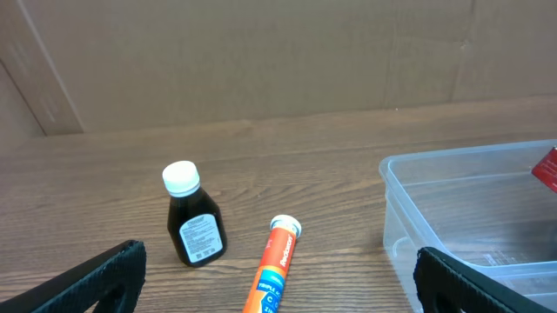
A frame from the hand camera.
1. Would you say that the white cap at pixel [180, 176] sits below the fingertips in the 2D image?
No.
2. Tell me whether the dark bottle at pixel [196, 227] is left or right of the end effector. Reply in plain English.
The dark bottle at pixel [196, 227] is positioned to the gripper's left.
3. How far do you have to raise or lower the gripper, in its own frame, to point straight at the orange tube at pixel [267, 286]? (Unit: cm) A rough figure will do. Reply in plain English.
For the arm to point straight at the orange tube at pixel [267, 286], its up/down shift in gripper coordinates is 13 centimetres down.
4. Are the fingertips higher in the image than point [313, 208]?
No.
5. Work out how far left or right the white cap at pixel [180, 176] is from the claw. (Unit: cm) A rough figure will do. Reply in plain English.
The off-center distance of the white cap at pixel [180, 176] from the gripper centerline is 9 centimetres to the left.
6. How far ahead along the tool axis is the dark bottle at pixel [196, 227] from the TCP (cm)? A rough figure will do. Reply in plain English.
In the gripper's forward direction, the gap from the tips to the dark bottle at pixel [196, 227] measures 14 centimetres.
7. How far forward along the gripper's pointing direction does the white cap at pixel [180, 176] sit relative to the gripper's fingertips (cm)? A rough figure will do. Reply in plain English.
The axial distance from the jaws to the white cap at pixel [180, 176] is 15 centimetres.
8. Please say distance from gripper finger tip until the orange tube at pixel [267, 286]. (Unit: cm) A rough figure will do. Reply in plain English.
The distance separating the orange tube at pixel [267, 286] from the fingertips is 16 centimetres.
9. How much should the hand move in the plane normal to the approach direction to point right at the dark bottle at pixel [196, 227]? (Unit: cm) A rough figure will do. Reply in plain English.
The sideways and vertical offset from the gripper's axis to the dark bottle at pixel [196, 227] is 8 centimetres to the left and 11 centimetres down.
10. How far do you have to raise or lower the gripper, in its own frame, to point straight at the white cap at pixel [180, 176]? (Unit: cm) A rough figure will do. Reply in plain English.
For the arm to point straight at the white cap at pixel [180, 176], its up/down shift in the gripper's frame is 5 centimetres down.
